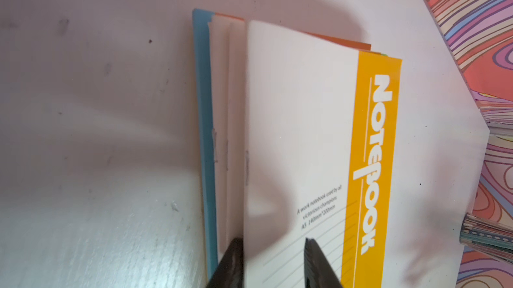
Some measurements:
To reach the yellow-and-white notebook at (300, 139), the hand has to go right.
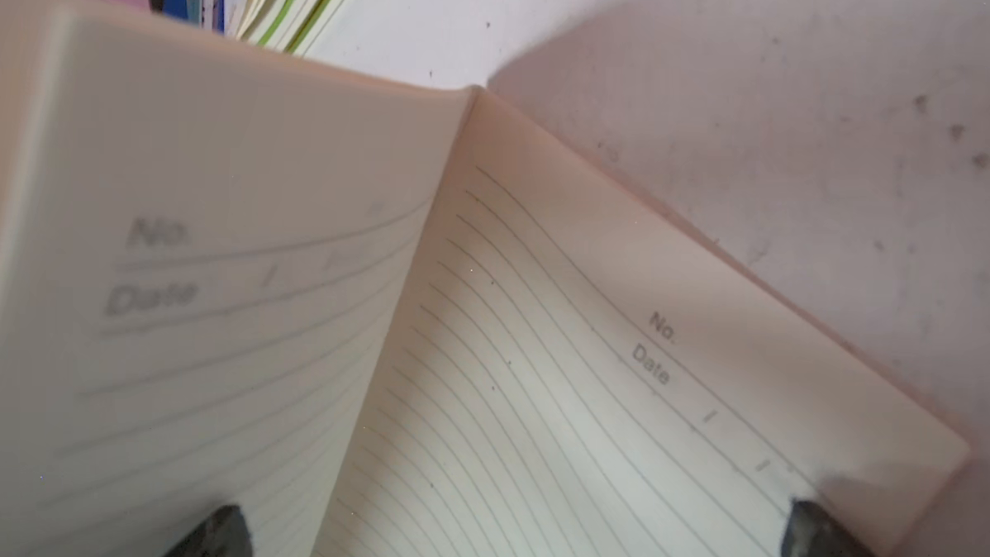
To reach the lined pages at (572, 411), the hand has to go right.
